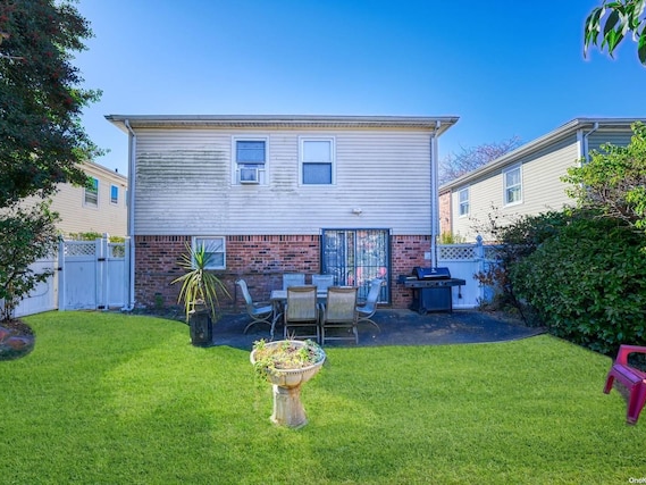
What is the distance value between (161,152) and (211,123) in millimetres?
1672

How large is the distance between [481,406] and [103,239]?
391 inches

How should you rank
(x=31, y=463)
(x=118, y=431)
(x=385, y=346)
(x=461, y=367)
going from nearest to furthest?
1. (x=31, y=463)
2. (x=118, y=431)
3. (x=461, y=367)
4. (x=385, y=346)

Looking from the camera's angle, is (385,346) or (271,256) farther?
(271,256)

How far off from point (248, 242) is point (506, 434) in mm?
7576

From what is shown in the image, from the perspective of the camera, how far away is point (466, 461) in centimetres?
290

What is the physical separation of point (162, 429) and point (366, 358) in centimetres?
317

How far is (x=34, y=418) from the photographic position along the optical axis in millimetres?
3534

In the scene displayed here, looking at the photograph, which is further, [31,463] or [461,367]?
[461,367]

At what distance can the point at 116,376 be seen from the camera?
15.5 feet

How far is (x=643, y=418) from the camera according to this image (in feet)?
11.8

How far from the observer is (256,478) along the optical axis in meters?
2.66

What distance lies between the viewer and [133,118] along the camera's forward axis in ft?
29.8

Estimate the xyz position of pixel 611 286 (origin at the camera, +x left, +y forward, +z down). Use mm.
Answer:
(-4534, 5469, 695)

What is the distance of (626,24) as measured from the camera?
1.98 m

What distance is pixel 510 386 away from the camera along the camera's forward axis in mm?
4437

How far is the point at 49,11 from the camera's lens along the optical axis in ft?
22.4

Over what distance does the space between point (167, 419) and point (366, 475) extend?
215cm

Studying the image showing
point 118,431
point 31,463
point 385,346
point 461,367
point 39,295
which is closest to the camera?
point 31,463

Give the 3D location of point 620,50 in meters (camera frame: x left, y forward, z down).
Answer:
(-2.07, 2.42, -1.34)

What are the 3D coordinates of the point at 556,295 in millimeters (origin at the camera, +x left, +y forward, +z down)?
(-4330, 6413, 988)

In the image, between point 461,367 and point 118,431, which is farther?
point 461,367

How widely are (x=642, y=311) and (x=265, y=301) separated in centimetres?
763
